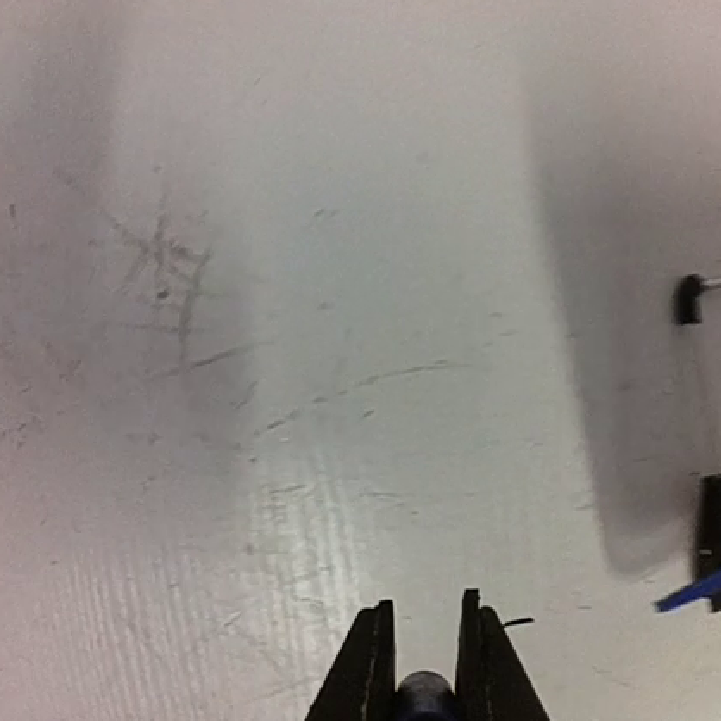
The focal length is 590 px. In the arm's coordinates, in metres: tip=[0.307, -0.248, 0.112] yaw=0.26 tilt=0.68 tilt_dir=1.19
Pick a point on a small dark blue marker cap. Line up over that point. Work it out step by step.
Small dark blue marker cap: at (421, 711)
Going straight down, the gripper lands at: (433, 626)
Gap right in the picture ≈ -0.014 m
Gap up in the picture ≈ 0.001 m
Picture right, in the arm's axes = (cos(yaw), sin(yaw)) = (cos(0.26), sin(0.26)) = (0.966, 0.257)
Picture up, in the arm's axes = (-sin(yaw), cos(yaw)) = (-0.257, 0.966)
Move = gap right × picture right + gap up × picture up = -0.014 × (0.966, 0.257) + 0.001 × (-0.257, 0.966) = (-0.014, -0.003) m
Target = tip + move = (0.307, -0.248) + (-0.014, -0.003) = (0.293, -0.251) m
Distance to move = √((-0.014)² + (-0.003)²) = 0.014 m
Lined up already (within 0.02 m)? 0.014 < 0.02, so yes
